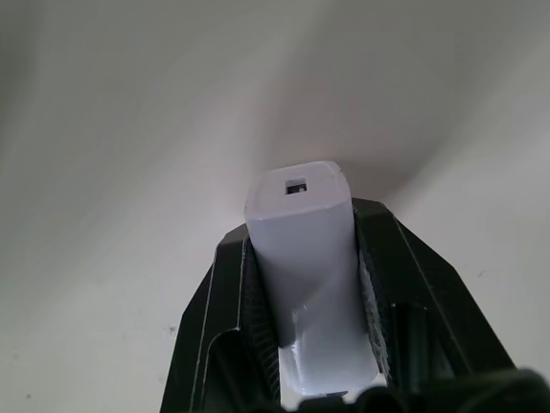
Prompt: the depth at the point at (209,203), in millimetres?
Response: 105 mm

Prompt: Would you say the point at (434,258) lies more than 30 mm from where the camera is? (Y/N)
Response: Y

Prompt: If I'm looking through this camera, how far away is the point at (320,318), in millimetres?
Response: 78 mm

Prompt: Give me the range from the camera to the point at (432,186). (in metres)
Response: 0.097 m

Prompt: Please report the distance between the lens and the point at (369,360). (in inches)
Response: 3.3 in

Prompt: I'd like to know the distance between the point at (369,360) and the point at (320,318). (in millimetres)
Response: 16 mm

